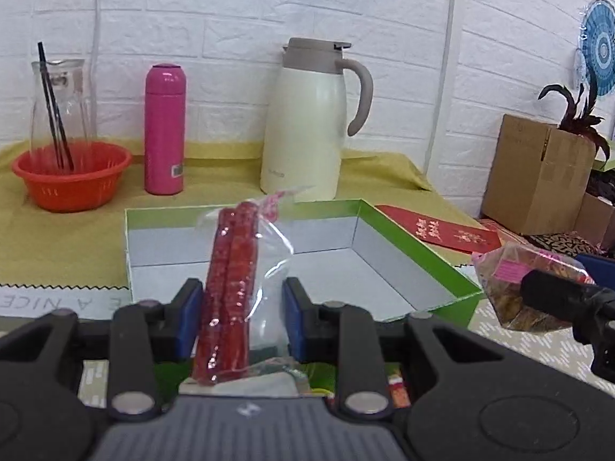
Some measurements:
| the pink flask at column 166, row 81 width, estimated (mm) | 60 |
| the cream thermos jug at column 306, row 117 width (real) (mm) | 146 |
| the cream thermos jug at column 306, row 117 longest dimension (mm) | 241 |
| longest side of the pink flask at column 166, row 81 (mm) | 202 |
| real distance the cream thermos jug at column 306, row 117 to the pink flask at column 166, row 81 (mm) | 217 |
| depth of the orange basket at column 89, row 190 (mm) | 511 |
